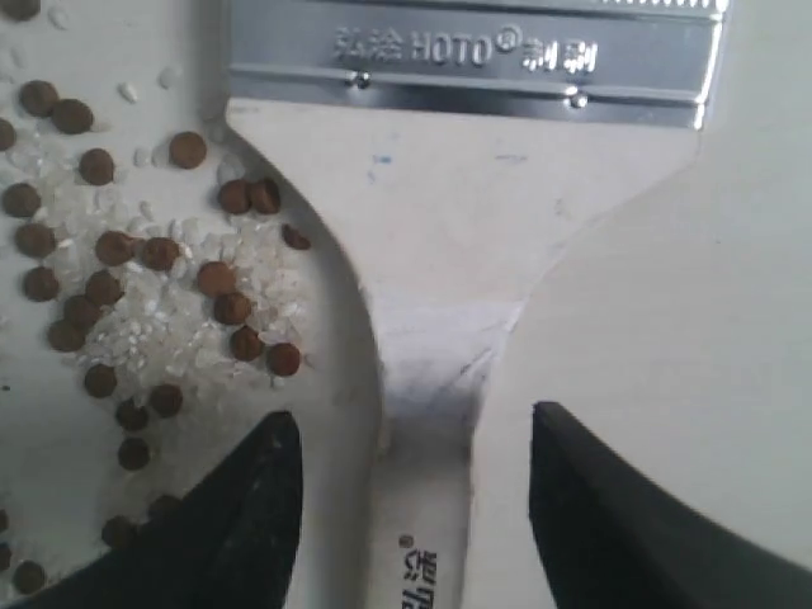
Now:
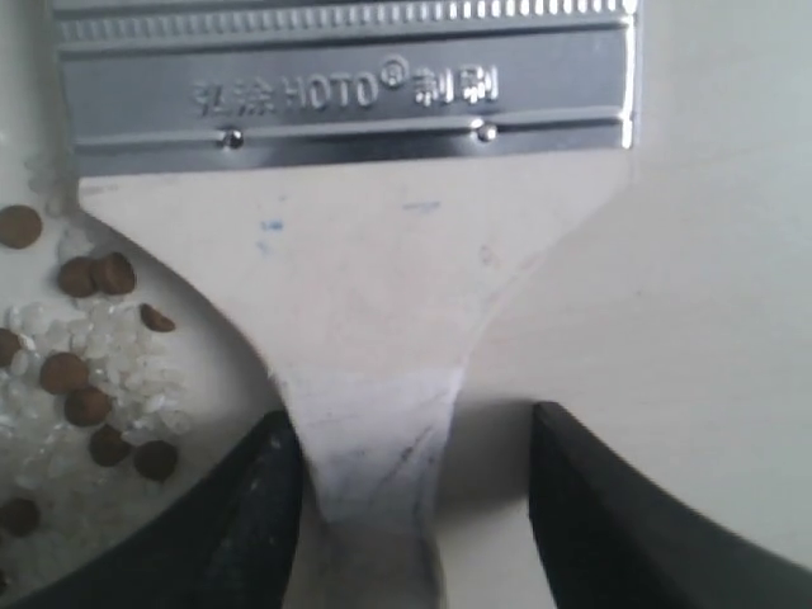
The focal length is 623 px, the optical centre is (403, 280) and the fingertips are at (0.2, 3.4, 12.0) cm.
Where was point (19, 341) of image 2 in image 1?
[179, 250]
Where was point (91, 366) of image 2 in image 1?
[238, 274]
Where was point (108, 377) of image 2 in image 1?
[252, 285]
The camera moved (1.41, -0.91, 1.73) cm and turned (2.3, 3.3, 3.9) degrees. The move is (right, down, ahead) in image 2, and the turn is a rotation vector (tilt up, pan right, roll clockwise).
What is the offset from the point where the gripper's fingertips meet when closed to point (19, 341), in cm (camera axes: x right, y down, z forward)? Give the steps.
Match in image 1: (179, 250)
Lens distortion: small
Corrected for the turn = (179, 250) rotated by (-2.3, -3.3, -3.9) degrees = (137, 291)
Shift in x = 137 − 19 = 118 px
Pixels from centre = 137 − 403 = -266 px
Depth = (focal length × move right − pixels from centre × move ahead) / shift = (623 × 1.41 − (-266) × 1.73) / 118 = (878.43 − (-460.18)) / 118 = 1338.61 / 118 = 11.3 cm
Right of the camera = (x − centre x) × depth / focal length = (19 − 403) × 11.3 / 623 = -7.0 cm
Down from the camera = (y − centre y) × depth / focal length = (341 − 280) × 11.3 / 623 = 1.1 cm
Offset = (right, down, depth) − fingertips = (-7.0, 1.1, 11.3) − (0.2, 3.4, 12.0) = (-7.2, -2.3, -0.7) cm
Between the fingers? no
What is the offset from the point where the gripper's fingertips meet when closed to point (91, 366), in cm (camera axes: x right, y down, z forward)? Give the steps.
Match in image 1: (238, 274)
Lens distortion: small
Corrected for the turn = (238, 274) rotated by (-2.3, -3.3, -3.9) degrees = (200, 312)
Shift in x = 200 − 91 = 109 px
Pixels from centre = 200 − 403 = -203 px
Depth = (focal length × move right − pixels from centre × move ahead) / shift = (623 × 1.41 − (-203) × 1.73) / 109 = (878.43 − (-351.19)) / 109 = 1229.62 / 109 = 11.3 cm
Right of the camera = (x − centre x) × depth / focal length = (91 − 403) × 11.3 / 623 = -5.7 cm
Down from the camera = (y − centre y) × depth / focal length = (366 − 280) × 11.3 / 623 = 1.6 cm
Offset = (right, down, depth) − fingertips = (-5.7, 1.6, 11.3) − (0.2, 3.4, 12.0) = (-5.9, -1.8, -0.7) cm
Between the fingers? no
